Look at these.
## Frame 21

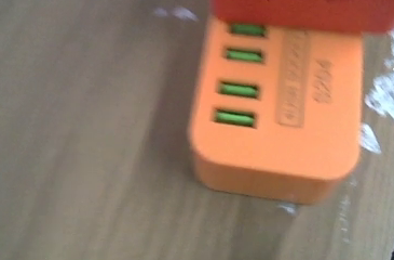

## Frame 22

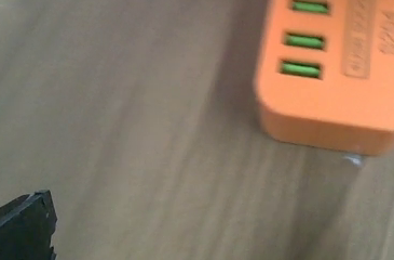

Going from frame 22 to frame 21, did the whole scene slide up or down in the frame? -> down
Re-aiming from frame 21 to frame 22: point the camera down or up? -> down
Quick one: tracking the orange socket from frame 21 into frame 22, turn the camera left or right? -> right
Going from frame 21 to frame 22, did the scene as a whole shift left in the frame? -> no
